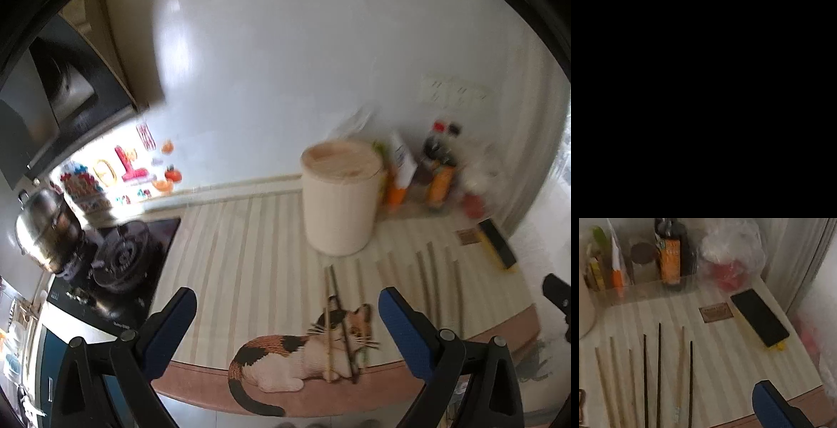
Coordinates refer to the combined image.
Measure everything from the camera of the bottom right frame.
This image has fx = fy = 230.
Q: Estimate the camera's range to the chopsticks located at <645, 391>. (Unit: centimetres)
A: 40 centimetres
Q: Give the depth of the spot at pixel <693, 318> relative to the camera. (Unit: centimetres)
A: 52 centimetres
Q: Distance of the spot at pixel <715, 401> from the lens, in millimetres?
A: 410 millimetres
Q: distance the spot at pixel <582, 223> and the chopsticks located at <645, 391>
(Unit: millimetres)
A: 408 millimetres
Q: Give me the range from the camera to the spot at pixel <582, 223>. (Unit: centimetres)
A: 45 centimetres
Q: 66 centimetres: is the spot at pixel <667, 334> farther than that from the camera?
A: no
